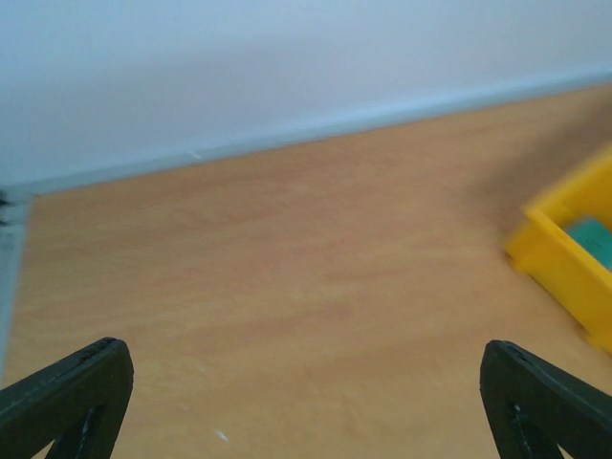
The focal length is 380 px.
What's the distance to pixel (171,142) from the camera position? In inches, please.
18.8 inches
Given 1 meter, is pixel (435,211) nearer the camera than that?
yes
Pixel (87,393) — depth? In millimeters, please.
77 millimeters
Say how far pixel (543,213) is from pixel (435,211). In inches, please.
4.5 inches
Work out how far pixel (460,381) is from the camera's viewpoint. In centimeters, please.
33.7 centimeters
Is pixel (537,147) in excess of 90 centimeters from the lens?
no
